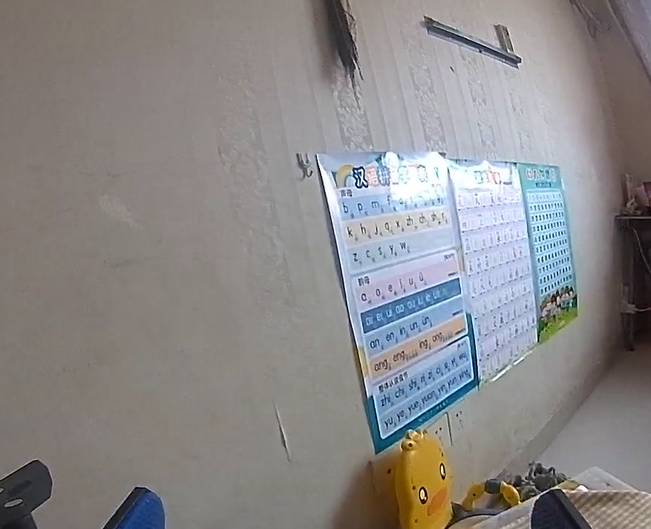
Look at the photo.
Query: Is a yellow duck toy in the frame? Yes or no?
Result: yes
